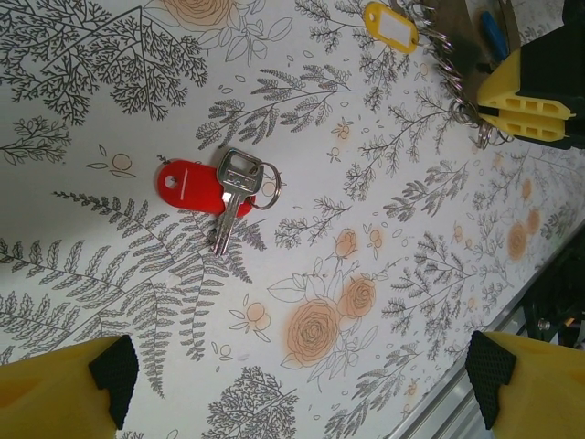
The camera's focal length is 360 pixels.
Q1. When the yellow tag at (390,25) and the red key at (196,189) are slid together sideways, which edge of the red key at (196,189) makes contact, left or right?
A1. Right.

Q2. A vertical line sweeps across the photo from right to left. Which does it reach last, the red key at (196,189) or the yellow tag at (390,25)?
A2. The red key.

